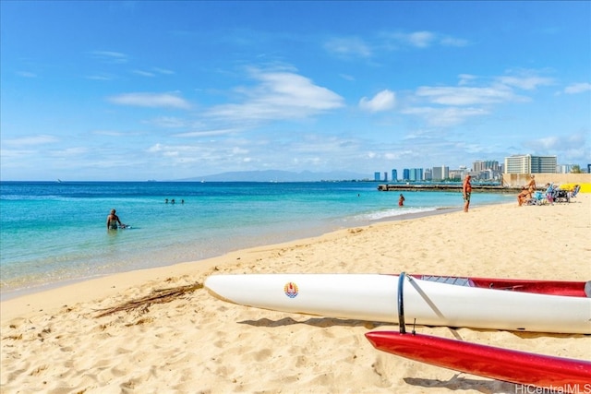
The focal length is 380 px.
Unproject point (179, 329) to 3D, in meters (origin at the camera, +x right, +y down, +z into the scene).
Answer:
(-1.47, 1.69, 4.85)

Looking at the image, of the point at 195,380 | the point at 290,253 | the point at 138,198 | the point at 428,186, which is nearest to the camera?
the point at 195,380

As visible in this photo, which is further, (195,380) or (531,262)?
(531,262)

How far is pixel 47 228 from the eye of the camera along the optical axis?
18.2 m

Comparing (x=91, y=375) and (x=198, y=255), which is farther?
(x=198, y=255)

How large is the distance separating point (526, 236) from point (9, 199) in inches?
2274

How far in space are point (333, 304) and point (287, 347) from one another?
2.47 ft

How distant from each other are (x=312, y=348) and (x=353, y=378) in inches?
30.8

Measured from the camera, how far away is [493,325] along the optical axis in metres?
4.11

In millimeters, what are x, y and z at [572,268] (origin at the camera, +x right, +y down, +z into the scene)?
(4687, 1217, 6449)

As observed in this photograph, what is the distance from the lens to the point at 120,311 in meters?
5.87

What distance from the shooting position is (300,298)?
4629 mm

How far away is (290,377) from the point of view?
3.44 metres

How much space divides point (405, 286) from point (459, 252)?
15.2 feet

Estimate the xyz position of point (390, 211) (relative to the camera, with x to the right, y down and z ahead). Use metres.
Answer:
(6.39, 1.00, 25.78)

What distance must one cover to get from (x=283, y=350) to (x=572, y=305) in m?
3.02

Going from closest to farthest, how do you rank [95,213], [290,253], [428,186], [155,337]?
1. [155,337]
2. [290,253]
3. [95,213]
4. [428,186]

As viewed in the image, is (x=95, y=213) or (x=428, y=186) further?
(x=428, y=186)

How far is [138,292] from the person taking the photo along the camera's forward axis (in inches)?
277

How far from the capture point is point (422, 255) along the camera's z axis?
26.5 ft

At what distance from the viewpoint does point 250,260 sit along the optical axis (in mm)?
9797

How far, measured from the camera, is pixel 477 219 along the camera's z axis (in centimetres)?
1445

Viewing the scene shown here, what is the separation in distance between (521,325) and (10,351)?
19.7 ft
